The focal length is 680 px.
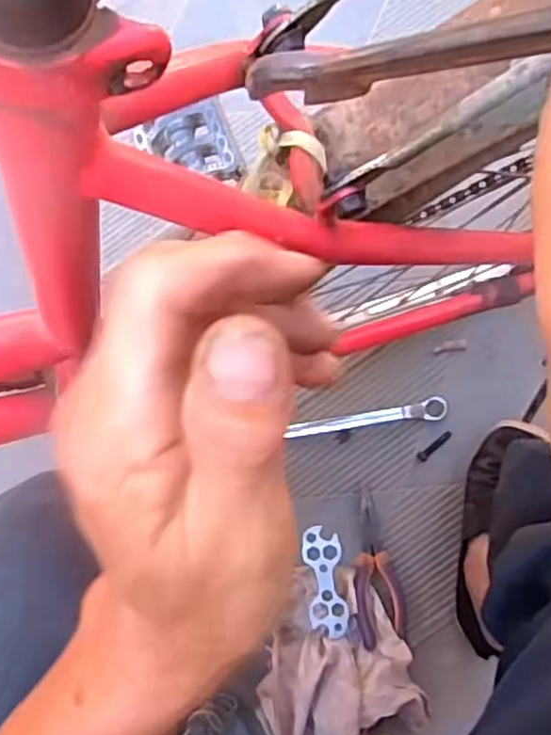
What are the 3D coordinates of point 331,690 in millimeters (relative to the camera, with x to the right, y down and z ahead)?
(58, 356, 705)

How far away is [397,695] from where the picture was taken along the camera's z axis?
68.8cm

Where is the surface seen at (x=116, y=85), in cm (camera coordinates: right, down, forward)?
(-3.6, -6.0, 15.3)

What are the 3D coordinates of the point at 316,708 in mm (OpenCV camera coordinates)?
(42, 380, 711)

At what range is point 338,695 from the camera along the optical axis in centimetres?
69.7

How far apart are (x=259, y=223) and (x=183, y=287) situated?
79 millimetres

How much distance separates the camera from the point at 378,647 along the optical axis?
2.434 ft

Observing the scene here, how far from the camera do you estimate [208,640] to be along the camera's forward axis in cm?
17.4

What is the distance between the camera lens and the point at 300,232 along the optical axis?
23.7 centimetres

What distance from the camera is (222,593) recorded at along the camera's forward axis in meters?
0.160

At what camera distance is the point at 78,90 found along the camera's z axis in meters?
0.149

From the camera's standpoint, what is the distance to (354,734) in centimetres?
67.2

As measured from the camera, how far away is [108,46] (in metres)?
0.146
